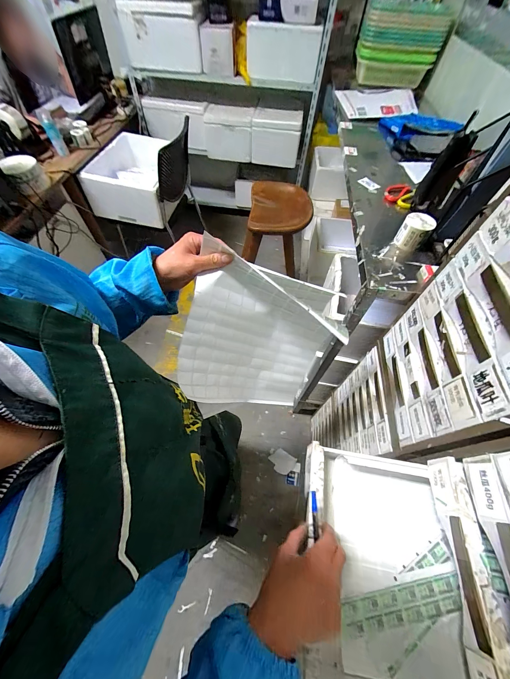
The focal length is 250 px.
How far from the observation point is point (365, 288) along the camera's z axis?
56.6cm

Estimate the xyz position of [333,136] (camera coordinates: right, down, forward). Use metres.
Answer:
(0.523, -1.352, 1.674)

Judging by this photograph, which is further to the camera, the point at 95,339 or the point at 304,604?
the point at 304,604

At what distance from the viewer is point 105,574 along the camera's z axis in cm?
16.7

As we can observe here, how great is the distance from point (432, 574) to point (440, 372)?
30.4cm

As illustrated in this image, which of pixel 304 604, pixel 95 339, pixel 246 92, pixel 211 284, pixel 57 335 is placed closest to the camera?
pixel 57 335

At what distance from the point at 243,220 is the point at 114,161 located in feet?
3.27

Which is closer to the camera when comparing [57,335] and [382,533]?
[57,335]

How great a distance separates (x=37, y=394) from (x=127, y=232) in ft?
5.84

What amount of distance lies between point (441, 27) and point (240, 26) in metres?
1.06

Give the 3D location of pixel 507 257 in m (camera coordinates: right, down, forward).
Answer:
(0.349, -0.114, 0.348)

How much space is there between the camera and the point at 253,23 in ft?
4.99

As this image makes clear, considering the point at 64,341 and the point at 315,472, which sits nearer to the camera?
the point at 64,341

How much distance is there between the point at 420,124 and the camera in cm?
95.2

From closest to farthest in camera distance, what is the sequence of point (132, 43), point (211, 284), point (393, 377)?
point (211, 284) → point (393, 377) → point (132, 43)

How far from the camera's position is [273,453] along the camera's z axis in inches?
51.64

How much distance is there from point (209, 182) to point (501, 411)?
227.3 cm

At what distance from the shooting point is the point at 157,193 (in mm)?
1374

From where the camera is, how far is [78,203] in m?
1.51

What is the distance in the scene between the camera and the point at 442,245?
619 mm

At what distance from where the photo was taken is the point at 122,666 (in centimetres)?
17.5

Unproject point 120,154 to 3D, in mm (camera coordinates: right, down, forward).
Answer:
(-834, -1147, 1564)

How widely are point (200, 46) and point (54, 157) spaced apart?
1095mm
